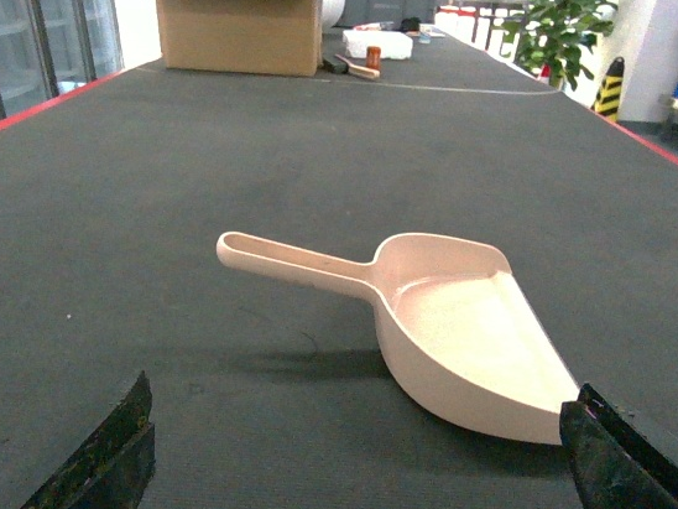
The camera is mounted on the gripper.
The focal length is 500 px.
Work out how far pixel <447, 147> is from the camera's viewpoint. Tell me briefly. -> Depth: 94.7 centimetres.
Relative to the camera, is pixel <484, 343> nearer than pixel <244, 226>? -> Yes
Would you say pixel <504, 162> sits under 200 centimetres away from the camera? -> Yes
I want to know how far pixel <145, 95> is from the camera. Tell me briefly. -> Its depth is about 124.8 centimetres.
